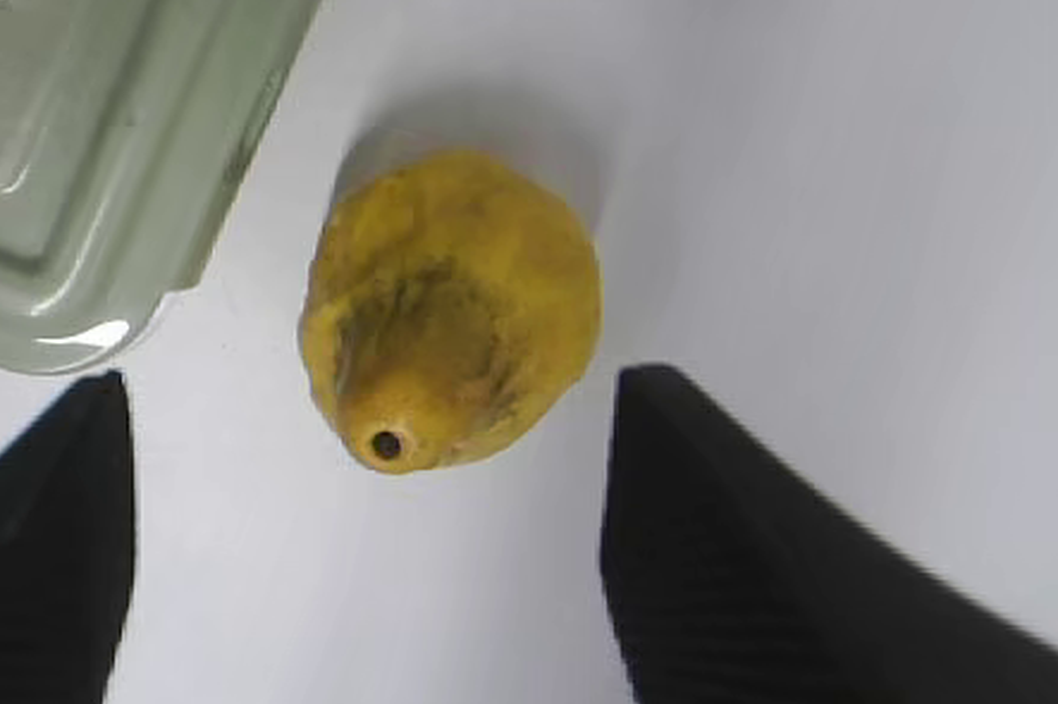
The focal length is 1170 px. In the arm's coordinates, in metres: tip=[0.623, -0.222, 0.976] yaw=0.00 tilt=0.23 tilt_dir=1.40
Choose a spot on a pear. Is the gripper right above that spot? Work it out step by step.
Pear: pixel (452, 309)
Where the gripper would land: (326, 161)
Gap right in the picture ≈ 0.023 m
Gap up in the picture ≈ -0.018 m
Picture right, in the arm's axes = (cos(yaw), sin(yaw)) = (cos(0.00), sin(0.00)) = (1.000, 0.000)
Picture up, in the arm's axes = (-sin(yaw), cos(yaw)) = (0.000, 1.000)
Move = gap right · picture right + gap up · picture up = 0.023 · (1.000, 0.000) + (-0.018) · (0.000, 1.000) = (0.023, -0.018) m
Goal = tip + move = (0.623, -0.222) + (0.023, -0.018) = (0.646, -0.240) m
Length of the move = √(0.023² + (-0.018)²) = 0.029 m
Lined up (within 0.02 m)? 0.029 ≥ 0.02, so no
